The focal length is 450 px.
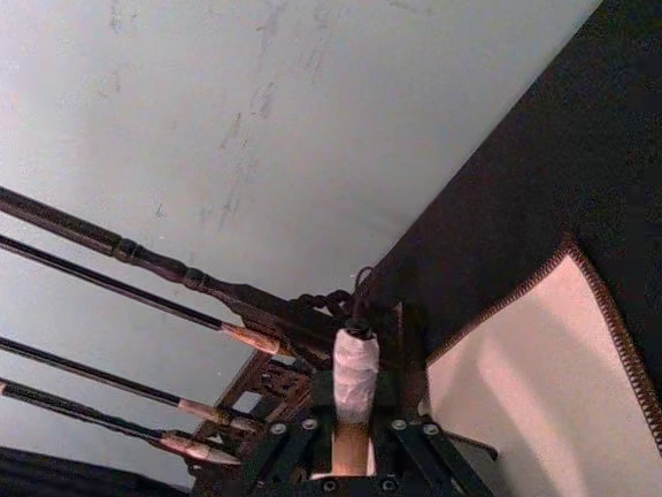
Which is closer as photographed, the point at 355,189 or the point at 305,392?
the point at 305,392

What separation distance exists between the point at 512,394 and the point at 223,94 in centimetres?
29.3

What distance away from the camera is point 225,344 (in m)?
0.610

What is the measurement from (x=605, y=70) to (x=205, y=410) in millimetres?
357

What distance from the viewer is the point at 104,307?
575 mm

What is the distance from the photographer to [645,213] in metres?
0.195

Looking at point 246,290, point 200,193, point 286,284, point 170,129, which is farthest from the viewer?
point 286,284

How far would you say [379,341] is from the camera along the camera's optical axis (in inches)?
11.82

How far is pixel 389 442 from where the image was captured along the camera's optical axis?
136 mm

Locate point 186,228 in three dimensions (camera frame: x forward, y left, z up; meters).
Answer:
(0.464, 0.148, 0.021)

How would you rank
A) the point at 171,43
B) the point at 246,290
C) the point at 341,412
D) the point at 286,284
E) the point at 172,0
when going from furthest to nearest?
the point at 286,284 → the point at 171,43 → the point at 172,0 → the point at 246,290 → the point at 341,412

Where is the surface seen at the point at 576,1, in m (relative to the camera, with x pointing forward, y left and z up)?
(0.289, -0.160, 0.161)

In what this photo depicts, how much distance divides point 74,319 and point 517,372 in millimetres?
574

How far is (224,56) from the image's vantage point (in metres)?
0.335

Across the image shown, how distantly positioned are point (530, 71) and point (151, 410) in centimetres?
75.6

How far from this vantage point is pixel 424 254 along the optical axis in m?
0.375

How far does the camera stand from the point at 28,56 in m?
0.348

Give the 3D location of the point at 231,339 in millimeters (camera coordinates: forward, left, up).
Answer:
(601, 132, -121)

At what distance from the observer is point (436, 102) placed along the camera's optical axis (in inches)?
13.66

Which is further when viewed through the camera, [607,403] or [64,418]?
[64,418]

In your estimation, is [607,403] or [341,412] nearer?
[341,412]

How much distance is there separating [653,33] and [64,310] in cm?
65.3

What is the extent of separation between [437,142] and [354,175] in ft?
0.250
